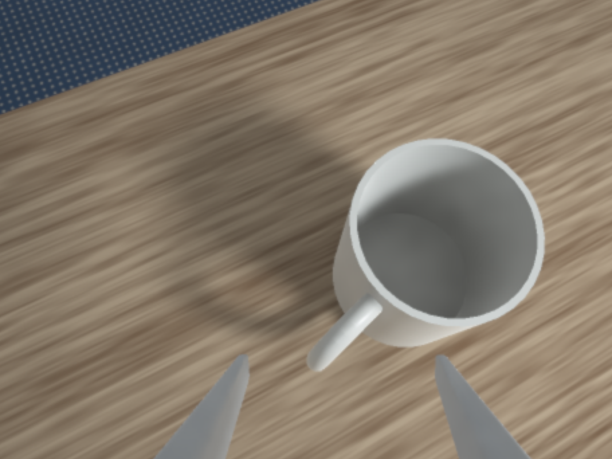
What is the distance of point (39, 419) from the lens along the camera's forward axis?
25.1cm

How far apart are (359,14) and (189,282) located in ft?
0.731

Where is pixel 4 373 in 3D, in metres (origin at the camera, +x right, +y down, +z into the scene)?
(-0.156, 0.075, 0.258)

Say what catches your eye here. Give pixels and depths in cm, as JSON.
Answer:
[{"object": "mug", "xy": [432, 247], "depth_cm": 28.1}]

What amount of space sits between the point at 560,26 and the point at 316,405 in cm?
32.0

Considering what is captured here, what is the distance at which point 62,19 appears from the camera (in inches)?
43.04

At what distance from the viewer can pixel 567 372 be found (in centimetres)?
26.3

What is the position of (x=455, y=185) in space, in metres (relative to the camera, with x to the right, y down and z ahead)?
(0.076, -0.022, 0.237)

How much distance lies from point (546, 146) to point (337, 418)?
0.220 m

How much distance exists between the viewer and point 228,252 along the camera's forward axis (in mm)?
281

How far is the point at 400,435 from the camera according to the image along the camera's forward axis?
0.823 feet

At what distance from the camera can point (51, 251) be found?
27.9cm

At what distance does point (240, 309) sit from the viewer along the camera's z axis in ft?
0.888

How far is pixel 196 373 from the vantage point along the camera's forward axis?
25.9cm
